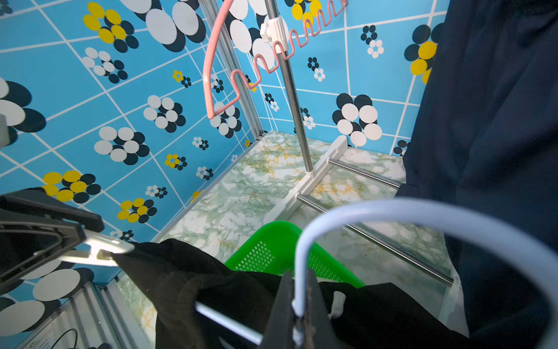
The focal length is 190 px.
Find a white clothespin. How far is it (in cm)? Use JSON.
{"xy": [103, 245], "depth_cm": 16.8}
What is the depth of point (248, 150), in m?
0.853
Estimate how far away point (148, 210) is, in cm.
64.2
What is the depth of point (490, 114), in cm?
21.2
